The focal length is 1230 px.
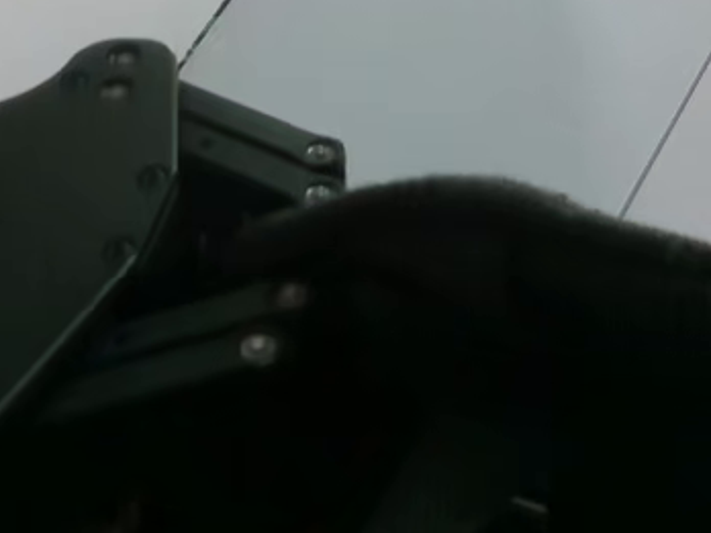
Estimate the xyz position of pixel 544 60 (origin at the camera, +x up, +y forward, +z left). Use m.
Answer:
(0.133, 0.800, -0.121)

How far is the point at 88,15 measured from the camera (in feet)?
2.796

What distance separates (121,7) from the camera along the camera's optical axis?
0.872m

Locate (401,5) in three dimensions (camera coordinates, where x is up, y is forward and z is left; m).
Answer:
(0.186, 0.882, -0.033)

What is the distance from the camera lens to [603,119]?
2.478 feet

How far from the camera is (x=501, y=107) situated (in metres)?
0.791

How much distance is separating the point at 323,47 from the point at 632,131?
0.814ft

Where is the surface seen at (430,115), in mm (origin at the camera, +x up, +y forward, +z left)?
(99, 810, -49)

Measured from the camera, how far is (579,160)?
2.445 feet

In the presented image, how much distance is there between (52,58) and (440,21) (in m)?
0.266

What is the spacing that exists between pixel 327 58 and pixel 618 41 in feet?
0.675

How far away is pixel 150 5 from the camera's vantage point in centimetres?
89.1

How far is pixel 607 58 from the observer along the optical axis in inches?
30.81

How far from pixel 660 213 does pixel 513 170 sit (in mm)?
98

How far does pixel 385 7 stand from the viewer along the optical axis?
2.909ft

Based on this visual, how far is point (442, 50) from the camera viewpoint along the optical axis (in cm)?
84.1
